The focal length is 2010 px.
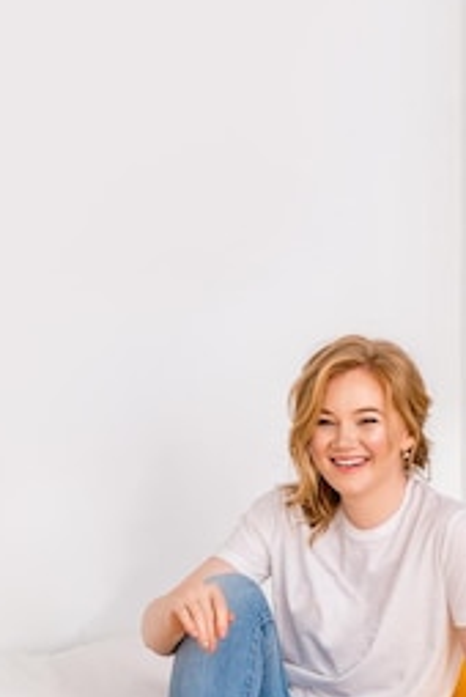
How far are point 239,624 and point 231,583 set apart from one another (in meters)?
0.06

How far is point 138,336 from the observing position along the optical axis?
3.34 meters

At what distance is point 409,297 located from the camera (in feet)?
11.9

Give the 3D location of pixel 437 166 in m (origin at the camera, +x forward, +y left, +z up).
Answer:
(3.66, -0.37, 0.33)

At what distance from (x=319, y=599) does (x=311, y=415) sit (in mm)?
261

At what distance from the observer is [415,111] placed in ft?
11.9

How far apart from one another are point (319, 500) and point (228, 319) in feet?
2.38

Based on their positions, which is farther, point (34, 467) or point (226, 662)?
point (34, 467)

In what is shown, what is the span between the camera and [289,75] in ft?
11.5

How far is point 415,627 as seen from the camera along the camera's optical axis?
271cm

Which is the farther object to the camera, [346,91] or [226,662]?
[346,91]

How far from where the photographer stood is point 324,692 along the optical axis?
2.76 metres

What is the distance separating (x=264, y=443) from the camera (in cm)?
345

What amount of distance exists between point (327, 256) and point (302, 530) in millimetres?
872

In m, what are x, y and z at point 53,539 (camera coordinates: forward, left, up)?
(3.25, 0.29, -0.31)

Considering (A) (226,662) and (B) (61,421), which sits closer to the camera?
(A) (226,662)

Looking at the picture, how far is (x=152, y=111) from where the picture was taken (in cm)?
335

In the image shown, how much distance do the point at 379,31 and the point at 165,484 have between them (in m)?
0.89

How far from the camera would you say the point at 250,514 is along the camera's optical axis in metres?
2.81

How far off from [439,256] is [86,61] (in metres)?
0.78

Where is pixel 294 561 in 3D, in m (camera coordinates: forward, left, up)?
(2.78, -0.09, -0.29)
